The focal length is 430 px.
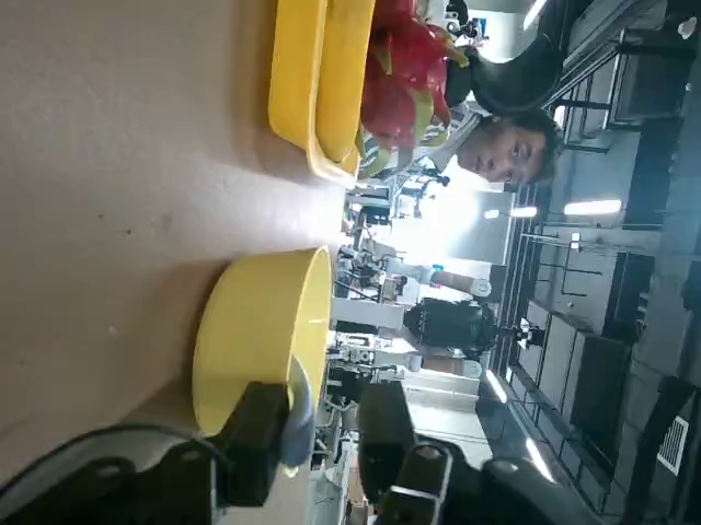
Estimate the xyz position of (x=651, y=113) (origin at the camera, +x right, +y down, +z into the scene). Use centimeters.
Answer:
(336.9, -174.7, 475.7)

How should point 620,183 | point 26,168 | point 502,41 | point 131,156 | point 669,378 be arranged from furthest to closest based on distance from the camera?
1. point 502,41
2. point 620,183
3. point 669,378
4. point 131,156
5. point 26,168

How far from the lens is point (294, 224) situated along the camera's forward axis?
0.347 metres

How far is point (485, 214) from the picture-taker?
21.337 ft

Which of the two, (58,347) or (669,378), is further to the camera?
(669,378)

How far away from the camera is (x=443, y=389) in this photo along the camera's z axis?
6.784 meters

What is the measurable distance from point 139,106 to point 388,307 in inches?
84.49

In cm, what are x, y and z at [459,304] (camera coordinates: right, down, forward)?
(53.0, 18.9, 212.9)

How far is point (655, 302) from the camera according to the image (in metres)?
3.859

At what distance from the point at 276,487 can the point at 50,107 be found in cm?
40.2

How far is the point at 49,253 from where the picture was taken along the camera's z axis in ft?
0.341

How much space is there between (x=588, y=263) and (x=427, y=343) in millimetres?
4448

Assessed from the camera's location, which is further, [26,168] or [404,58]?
[404,58]

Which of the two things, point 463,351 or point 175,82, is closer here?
point 175,82

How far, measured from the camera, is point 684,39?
429.8 centimetres

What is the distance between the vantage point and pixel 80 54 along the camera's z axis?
0.105 meters

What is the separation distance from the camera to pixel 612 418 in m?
4.657

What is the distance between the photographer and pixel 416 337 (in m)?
2.158

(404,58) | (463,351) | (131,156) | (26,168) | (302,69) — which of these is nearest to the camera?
(26,168)

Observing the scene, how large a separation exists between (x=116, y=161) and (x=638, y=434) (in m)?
4.882

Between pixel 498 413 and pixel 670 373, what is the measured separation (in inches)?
119.56

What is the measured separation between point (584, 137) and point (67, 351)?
21.691 ft

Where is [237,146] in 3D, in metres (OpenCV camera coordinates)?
(-0.058, -0.061, 0.211)
